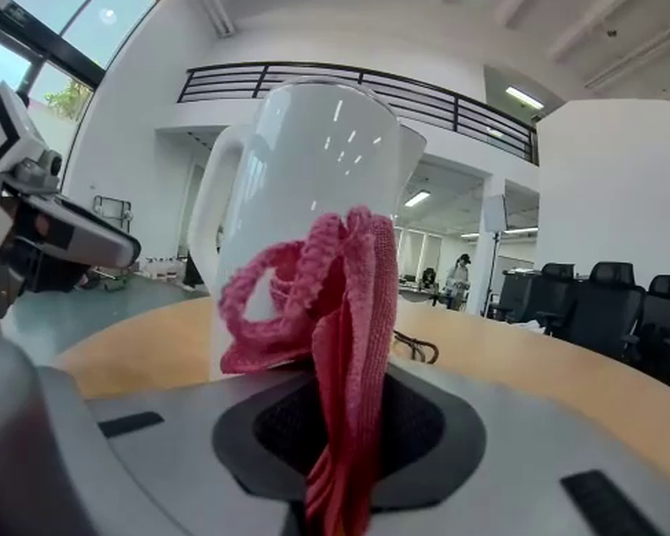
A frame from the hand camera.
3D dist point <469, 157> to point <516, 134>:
1.45 meters
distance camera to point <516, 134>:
2.34 meters
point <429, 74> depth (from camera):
2.35 meters
